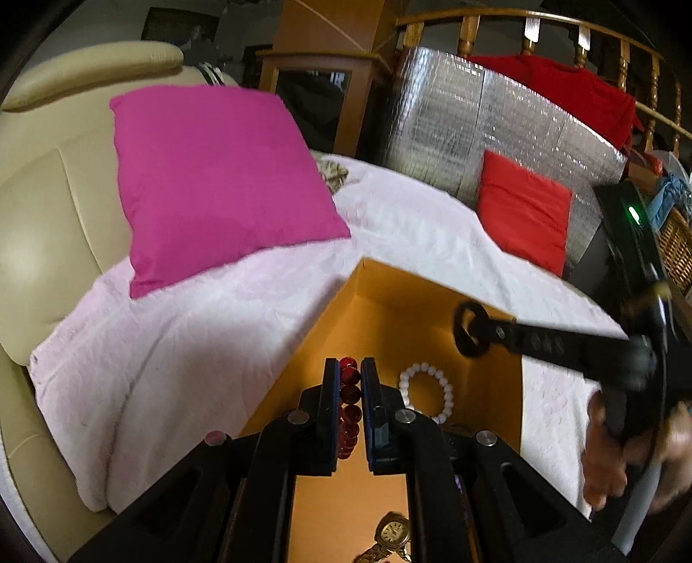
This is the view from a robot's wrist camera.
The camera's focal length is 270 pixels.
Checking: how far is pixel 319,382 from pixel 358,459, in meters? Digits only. 0.084
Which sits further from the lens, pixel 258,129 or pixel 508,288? pixel 508,288
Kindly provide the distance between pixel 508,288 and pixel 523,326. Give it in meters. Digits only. 0.421
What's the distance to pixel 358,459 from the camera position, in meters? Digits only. 0.191
